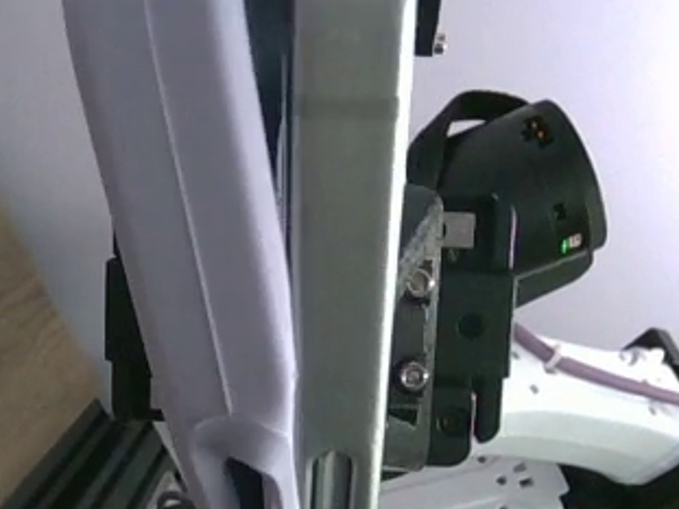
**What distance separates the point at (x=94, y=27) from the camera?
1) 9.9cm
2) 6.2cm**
2

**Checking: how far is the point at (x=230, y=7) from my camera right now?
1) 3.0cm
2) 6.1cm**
2

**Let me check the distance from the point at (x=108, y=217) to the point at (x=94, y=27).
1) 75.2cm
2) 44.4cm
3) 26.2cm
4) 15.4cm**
1

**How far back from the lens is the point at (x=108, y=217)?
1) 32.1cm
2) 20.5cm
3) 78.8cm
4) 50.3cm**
3

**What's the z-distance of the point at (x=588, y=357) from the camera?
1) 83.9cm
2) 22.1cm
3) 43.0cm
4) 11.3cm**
3

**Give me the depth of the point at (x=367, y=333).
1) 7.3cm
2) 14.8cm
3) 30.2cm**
1

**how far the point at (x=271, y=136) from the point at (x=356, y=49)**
1.0cm.

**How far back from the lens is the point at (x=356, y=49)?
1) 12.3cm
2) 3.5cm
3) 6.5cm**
3

